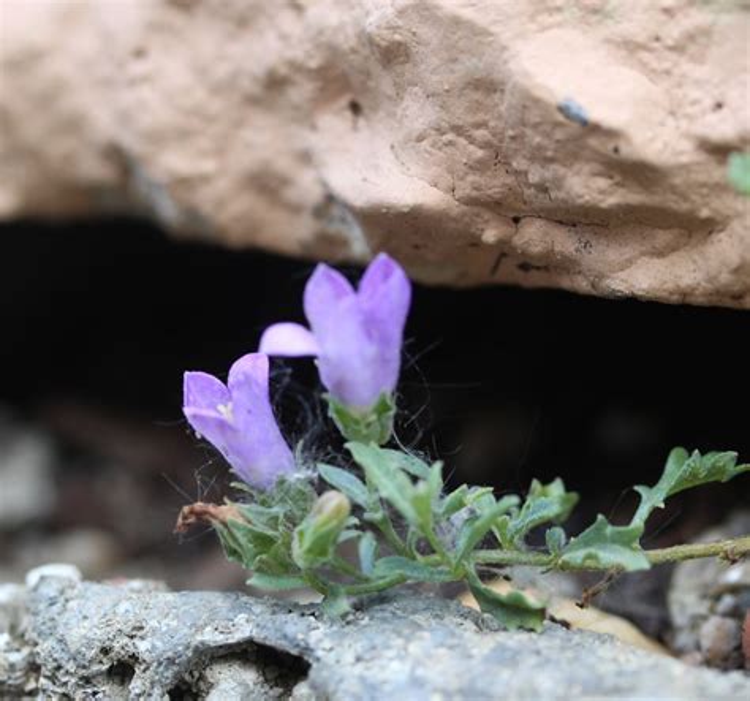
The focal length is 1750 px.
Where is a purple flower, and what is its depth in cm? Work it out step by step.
Position in the image: (350, 331)
Endpoints: (325, 385), (386, 255)
Size in pixels = √((386 - 325)² + (385 - 255)²) = 144 px
Actual size ≈ 1.9 cm
Distance from the camera = focal length · actual size / size in pixels = 1750 · 1.9 / 144 = 23.1 cm
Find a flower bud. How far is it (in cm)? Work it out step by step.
Position in the image: (320, 530)
Endpoints: (301, 568), (340, 492)
Size in pixels = √((340 - 301)² + (568 - 492)²) = 85 px
Actual size ≈ 1.1 cm
Distance from the camera = focal length · actual size / size in pixels = 1750 · 1.1 / 85 = 22.6 cm
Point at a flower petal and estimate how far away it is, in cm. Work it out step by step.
Position in the image: (386, 314)
Endpoints: (383, 253), (390, 390)
Size in pixels = √((390 - 383)² + (390 - 253)²) = 137 px
Actual size ≈ 1.8 cm
Distance from the camera = focal length · actual size / size in pixels = 1750 · 1.8 / 137 = 23.0 cm
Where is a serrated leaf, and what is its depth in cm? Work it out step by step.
Position in the image: (605, 548)
Endpoints: (562, 551), (640, 546)
Size in pixels = √((640 - 562)² + (551 - 546)²) = 78 px
Actual size ≈ 1.0 cm
Distance from the camera = focal length · actual size / size in pixels = 1750 · 1.0 / 78 = 22.4 cm
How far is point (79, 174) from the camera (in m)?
0.33
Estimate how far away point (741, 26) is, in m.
0.23
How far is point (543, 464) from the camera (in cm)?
33.5
